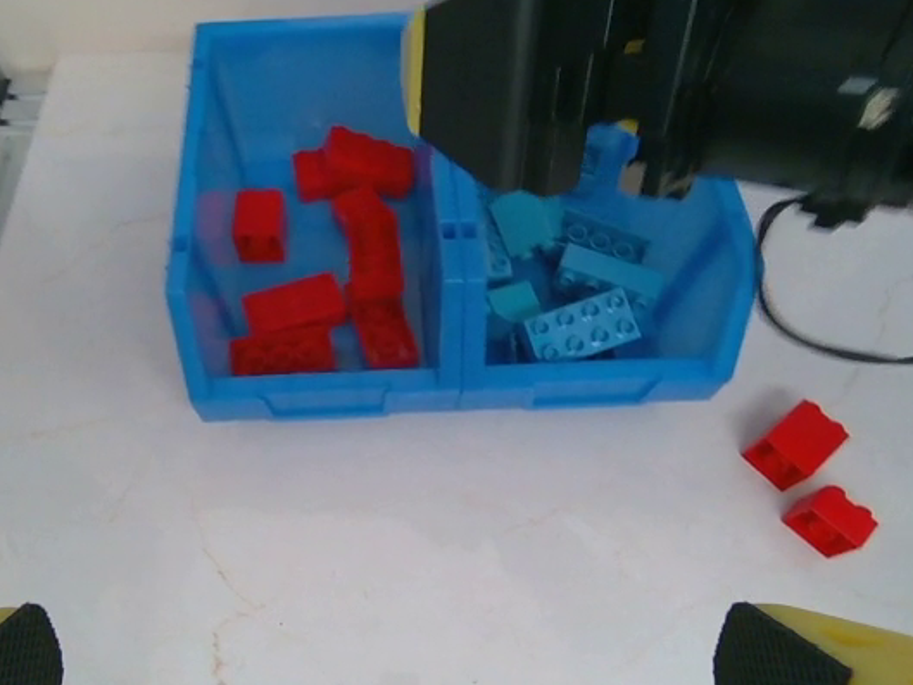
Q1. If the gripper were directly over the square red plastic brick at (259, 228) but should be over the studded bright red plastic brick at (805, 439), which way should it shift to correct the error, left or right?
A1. right

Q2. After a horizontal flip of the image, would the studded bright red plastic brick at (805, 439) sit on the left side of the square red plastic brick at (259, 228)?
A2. yes

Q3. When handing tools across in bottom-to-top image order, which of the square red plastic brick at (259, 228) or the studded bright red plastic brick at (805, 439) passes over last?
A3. the square red plastic brick

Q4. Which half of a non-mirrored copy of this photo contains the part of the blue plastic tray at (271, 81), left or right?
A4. left

